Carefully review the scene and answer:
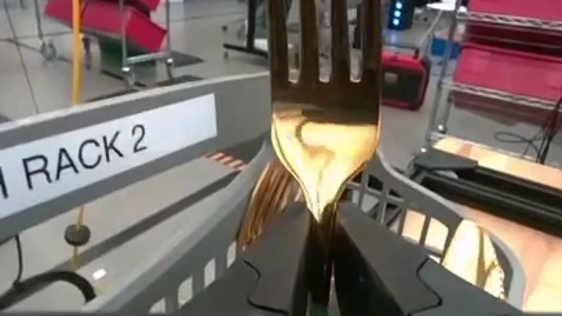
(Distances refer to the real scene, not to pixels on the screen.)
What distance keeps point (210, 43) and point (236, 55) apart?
1.238 ft

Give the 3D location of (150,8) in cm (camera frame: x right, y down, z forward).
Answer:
(-92.6, -105.9, 314.2)

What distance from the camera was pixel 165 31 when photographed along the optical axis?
131.60 inches

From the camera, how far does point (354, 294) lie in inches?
3.36

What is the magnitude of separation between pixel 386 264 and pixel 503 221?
1.398 ft

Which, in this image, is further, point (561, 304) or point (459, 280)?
point (561, 304)

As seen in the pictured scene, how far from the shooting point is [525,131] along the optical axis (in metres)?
2.15

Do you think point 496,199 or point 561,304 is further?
point 496,199

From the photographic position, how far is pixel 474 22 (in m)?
2.08

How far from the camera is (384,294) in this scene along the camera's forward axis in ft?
0.23

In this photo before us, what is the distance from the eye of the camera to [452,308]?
0.06 meters

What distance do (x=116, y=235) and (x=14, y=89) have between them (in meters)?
1.83

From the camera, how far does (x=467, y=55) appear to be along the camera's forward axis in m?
2.15

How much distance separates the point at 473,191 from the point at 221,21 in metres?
4.42

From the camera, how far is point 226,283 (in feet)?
0.22

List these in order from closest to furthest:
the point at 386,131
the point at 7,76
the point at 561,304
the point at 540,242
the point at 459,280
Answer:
the point at 459,280 → the point at 561,304 → the point at 540,242 → the point at 386,131 → the point at 7,76

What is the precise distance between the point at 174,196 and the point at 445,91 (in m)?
1.60

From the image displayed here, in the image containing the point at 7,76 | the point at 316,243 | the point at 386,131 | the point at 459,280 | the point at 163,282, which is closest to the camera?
the point at 459,280

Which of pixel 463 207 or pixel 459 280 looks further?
pixel 463 207

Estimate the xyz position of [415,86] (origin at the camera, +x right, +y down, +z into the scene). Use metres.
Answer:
(0.910, -0.487, 3.006)

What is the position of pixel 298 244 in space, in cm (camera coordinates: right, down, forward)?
(0.3, 1.5, 8.0)

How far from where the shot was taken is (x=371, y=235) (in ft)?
0.28

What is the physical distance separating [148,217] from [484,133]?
1.69 metres
